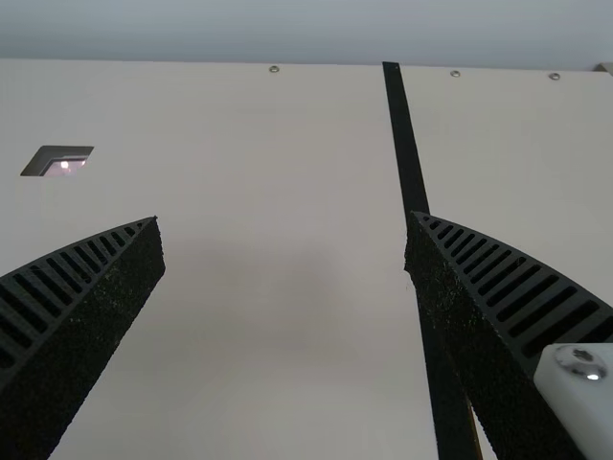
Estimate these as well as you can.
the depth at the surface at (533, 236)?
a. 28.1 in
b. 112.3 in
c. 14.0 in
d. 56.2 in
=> c
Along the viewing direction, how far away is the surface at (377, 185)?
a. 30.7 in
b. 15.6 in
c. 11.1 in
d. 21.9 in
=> b
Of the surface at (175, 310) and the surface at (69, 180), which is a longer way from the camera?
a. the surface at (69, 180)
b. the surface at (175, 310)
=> a
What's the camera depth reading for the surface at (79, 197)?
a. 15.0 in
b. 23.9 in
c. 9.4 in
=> a
